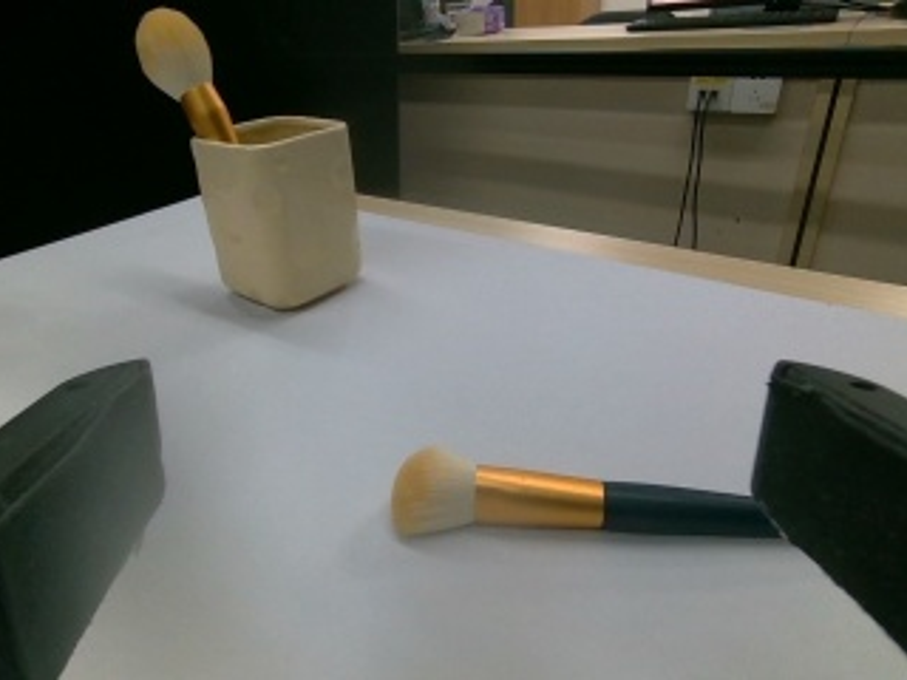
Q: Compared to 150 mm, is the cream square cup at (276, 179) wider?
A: No
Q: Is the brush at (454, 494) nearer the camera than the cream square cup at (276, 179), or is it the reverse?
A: The brush
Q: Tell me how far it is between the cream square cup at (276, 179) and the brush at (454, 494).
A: 22.2 cm
